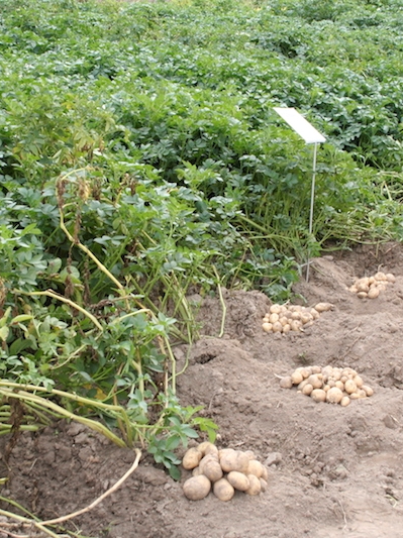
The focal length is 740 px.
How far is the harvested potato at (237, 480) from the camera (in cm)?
266.2
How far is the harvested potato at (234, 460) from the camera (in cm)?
272.1
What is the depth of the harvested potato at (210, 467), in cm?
269.1
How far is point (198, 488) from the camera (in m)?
2.645
